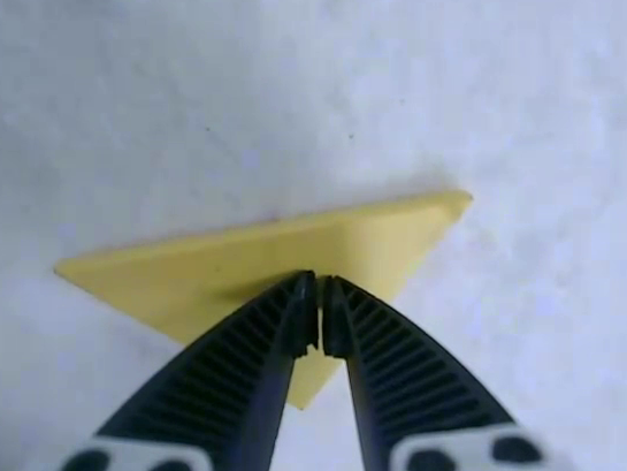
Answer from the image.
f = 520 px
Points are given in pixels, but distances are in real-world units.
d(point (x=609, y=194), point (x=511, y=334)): 44 millimeters
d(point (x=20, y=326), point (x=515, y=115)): 130 millimeters
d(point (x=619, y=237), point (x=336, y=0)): 92 millimeters
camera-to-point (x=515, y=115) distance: 120 millimeters
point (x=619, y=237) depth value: 129 millimeters
